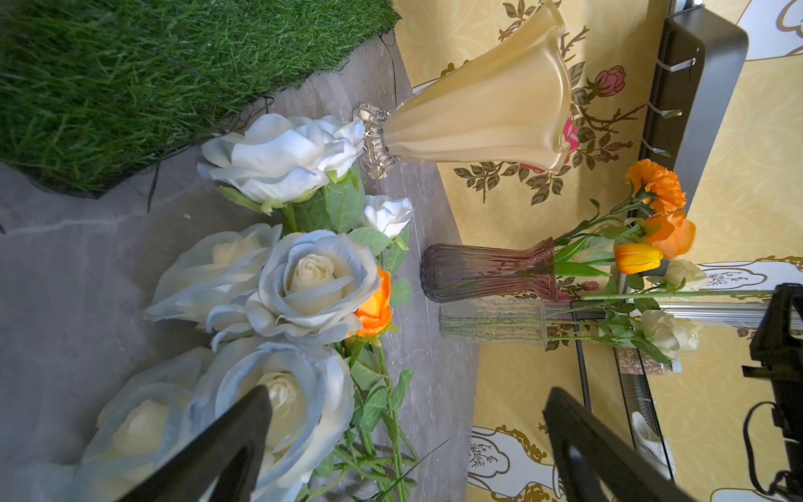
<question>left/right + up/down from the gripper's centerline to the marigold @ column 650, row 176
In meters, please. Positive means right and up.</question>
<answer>[0.306, 0.001]</answer>
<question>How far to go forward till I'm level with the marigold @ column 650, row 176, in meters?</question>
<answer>0.280</answer>
